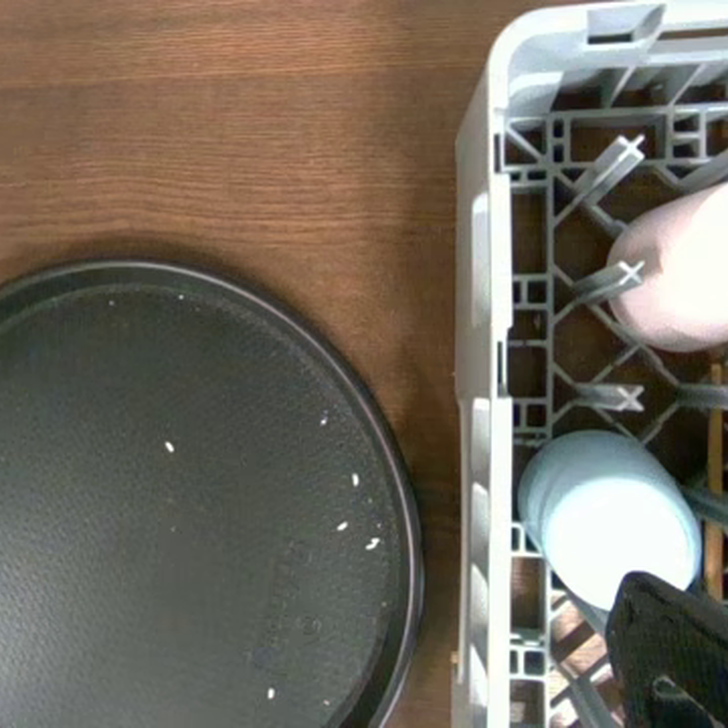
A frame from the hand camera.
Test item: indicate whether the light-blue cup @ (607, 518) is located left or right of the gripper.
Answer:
right
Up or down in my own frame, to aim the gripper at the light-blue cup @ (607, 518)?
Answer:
down
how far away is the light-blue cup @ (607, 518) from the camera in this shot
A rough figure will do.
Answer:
about 26 cm
